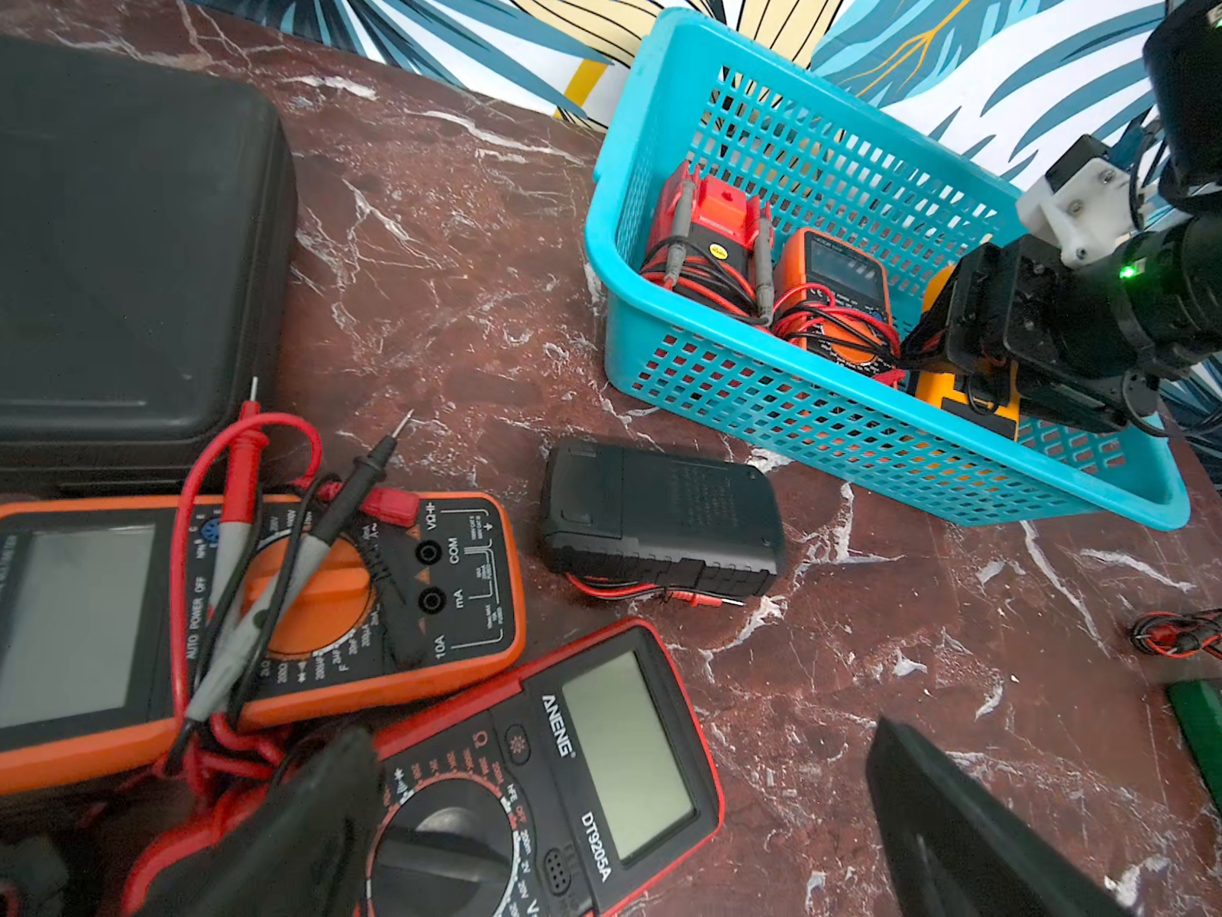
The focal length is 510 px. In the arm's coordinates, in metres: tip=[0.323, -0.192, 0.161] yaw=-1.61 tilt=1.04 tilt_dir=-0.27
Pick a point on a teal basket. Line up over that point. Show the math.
Teal basket: at (721, 106)
Going straight down, the gripper lands at: (513, 761)
Offset right in the image ≈ 0.098 m
Offset up in the image ≈ 0.386 m
Image right, in the arm's axes = (cos(yaw), sin(yaw)) = (cos(-1.61), sin(-1.61)) = (-0.039, -0.999)
Image up, in the arm's axes = (-sin(yaw), cos(yaw)) = (0.999, -0.039)
Move = offset right × image right + offset up × image up = 0.098 × (-0.039, -0.999) + 0.386 × (0.999, -0.039) = (0.382, -0.113) m
Goal = tip + move = (0.323, -0.192) + (0.382, -0.113) = (0.705, -0.305) m
Length of the move = √(0.382² + (-0.113)²) = 0.398 m
Lined up to begin with (within 0.02 m)? 0.398 ≥ 0.02, so no
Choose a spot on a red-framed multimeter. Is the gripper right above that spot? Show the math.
Red-framed multimeter: at (553, 794)
Going straight down, the gripper lands at: (513, 761)
Offset right in the image ≈ 0.016 m
Offset up in the image ≈ -0.010 m
Image right, in the arm's axes = (cos(yaw), sin(yaw)) = (cos(-1.61), sin(-1.61)) = (-0.039, -0.999)
Image up, in the arm's axes = (-sin(yaw), cos(yaw)) = (0.999, -0.039)
Move = offset right × image right + offset up × image up = 0.016 × (-0.039, -0.999) + (-0.010) × (0.999, -0.039) = (-0.011, -0.016) m
Goal = tip + move = (0.323, -0.192) + (-0.011, -0.016) = (0.312, -0.208) m
Length of the move = √((-0.011)² + (-0.016)²) = 0.019 m
Lined up (within 0.02 m)? 0.019 < 0.02, so yes
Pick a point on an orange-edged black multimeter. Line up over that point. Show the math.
Orange-edged black multimeter: at (39, 698)
Going straight down, the gripper lands at: (513, 761)
Offset right in the image ≈ -0.139 m
Offset up in the image ≈ 0.013 m
Image right, in the arm's axes = (cos(yaw), sin(yaw)) = (cos(-1.61), sin(-1.61)) = (-0.039, -0.999)
Image up, in the arm's axes = (-sin(yaw), cos(yaw)) = (0.999, -0.039)
Move = offset right × image right + offset up × image up = -0.139 × (-0.039, -0.999) + 0.013 × (0.999, -0.039) = (0.018, 0.138) m
Goal = tip + move = (0.323, -0.192) + (0.018, 0.138) = (0.341, -0.054) m
Length of the move = √(0.018² + 0.138²) = 0.139 m
Lined up to begin with (within 0.02 m)? 0.139 ≥ 0.02, so no
